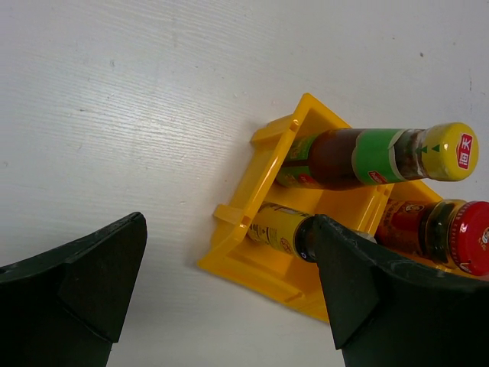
Laterally, the slim yellow-capped sauce bottle @ (374, 155) lies away from the gripper tips by 9.5 cm to the right.
Moving straight along its axis, the tool tip reaches the level of the slim yellow-capped sauce bottle @ (374, 155) after 5.9 cm.
